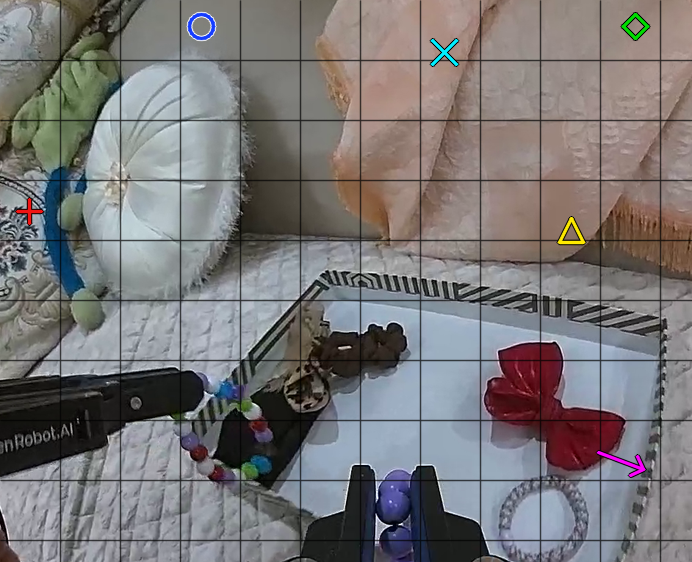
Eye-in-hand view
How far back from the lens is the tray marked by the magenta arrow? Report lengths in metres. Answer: 0.203 metres
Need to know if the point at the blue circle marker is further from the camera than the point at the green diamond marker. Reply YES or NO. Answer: YES
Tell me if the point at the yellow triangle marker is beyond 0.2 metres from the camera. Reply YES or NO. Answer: YES
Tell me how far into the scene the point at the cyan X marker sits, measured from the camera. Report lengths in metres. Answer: 0.391 metres
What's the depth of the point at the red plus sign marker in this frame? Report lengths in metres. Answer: 0.719 metres
